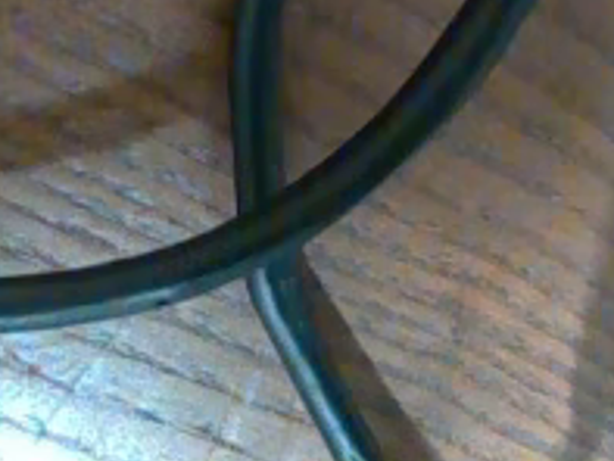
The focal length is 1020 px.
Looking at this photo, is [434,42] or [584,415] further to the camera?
[584,415]

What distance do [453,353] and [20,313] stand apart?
1.81 inches

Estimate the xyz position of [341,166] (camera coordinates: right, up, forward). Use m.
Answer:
(0.003, 0.006, 0.091)

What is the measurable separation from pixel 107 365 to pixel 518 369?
0.044 meters

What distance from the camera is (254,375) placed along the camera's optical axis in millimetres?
105

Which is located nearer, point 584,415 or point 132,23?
point 132,23

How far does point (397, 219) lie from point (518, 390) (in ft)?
0.085

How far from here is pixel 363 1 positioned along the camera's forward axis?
9.2 centimetres

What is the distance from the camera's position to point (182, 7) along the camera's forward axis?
88mm

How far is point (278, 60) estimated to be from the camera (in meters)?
0.091

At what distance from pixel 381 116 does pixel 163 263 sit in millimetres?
23

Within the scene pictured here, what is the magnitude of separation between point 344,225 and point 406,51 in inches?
0.70

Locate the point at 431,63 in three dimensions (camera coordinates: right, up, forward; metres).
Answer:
(0.010, 0.014, 0.090)

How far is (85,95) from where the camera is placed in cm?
8.9

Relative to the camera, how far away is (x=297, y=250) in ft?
0.305

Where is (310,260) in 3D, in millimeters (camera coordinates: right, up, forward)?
(0, -3, 101)

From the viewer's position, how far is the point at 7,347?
0.319 ft

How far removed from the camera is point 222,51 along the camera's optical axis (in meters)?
0.091

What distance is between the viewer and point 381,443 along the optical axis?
11.2cm
